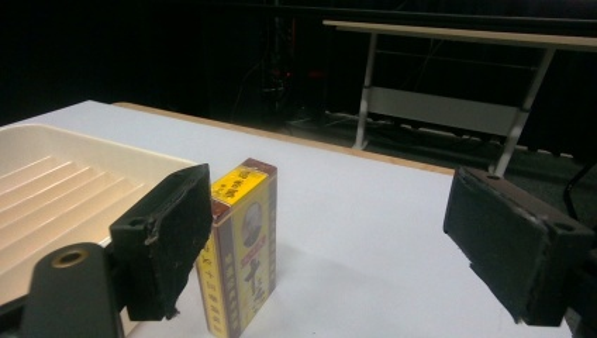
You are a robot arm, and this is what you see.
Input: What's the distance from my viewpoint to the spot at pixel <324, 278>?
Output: 27.3 centimetres
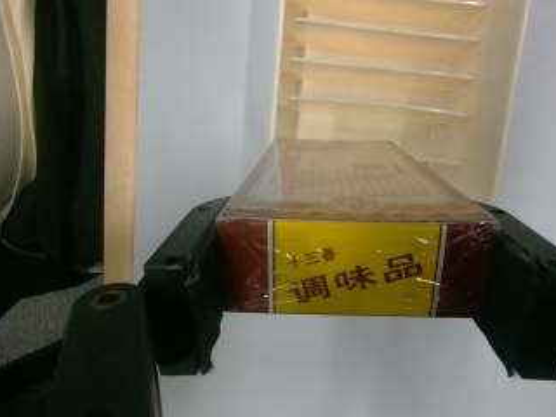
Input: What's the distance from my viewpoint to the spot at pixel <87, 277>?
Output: 46.8 centimetres
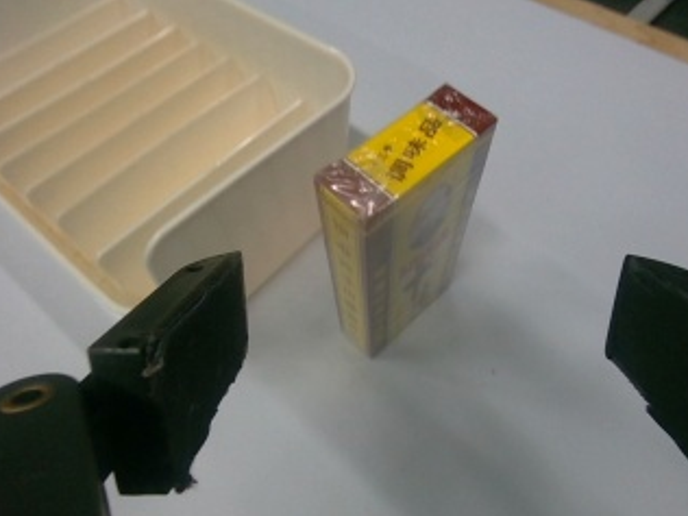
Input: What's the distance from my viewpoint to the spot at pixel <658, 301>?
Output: 7.8 centimetres
